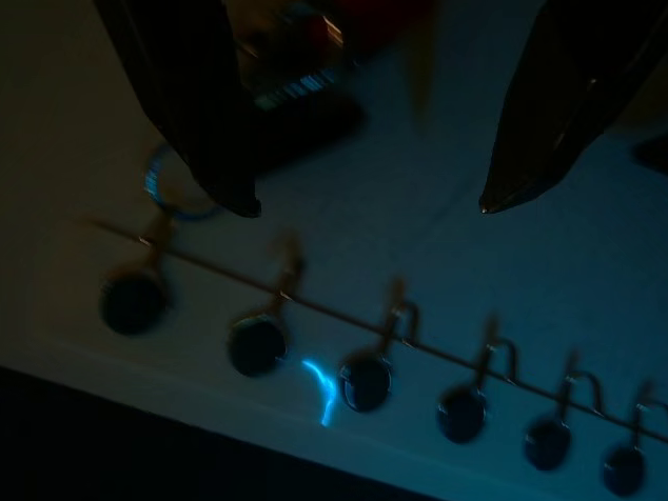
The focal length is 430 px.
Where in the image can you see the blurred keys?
(302,74)

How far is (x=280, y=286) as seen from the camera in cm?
13.8

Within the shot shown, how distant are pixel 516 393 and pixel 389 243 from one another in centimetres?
7.8

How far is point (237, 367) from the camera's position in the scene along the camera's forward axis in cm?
13.5

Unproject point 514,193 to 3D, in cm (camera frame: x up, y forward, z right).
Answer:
(1.2, 9.0, 3.8)

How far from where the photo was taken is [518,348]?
0.532 ft

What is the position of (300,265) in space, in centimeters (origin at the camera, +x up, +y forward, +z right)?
(-0.5, 13.9, -1.1)

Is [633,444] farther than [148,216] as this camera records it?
Yes

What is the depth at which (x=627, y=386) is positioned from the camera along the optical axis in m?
0.17

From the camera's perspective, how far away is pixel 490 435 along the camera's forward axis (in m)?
0.16

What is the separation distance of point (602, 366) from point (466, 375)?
6.1 cm

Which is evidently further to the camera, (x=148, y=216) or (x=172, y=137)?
(x=148, y=216)

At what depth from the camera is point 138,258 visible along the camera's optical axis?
12.6 cm

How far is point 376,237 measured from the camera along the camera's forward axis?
5.70 inches

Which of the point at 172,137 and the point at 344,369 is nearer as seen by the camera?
the point at 172,137

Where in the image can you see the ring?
[170,189]

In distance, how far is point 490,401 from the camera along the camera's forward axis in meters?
0.16

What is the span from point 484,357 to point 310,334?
2.65 inches
